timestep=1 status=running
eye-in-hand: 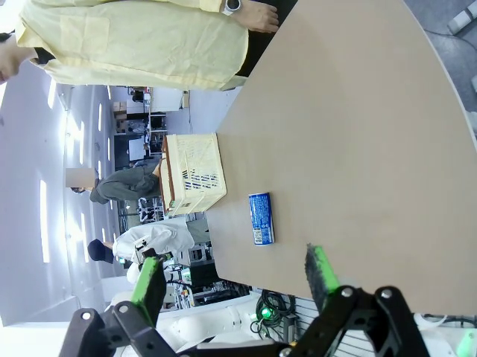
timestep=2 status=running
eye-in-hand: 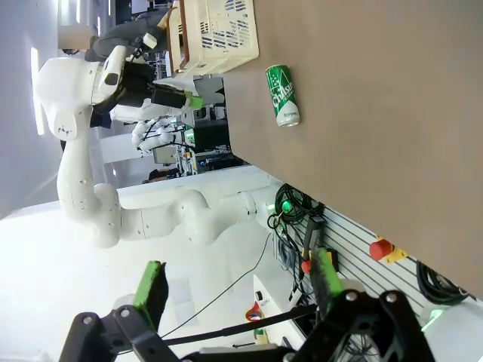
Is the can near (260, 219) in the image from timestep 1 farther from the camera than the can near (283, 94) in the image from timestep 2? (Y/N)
Y
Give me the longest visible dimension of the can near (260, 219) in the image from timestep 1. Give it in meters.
~0.13 metres
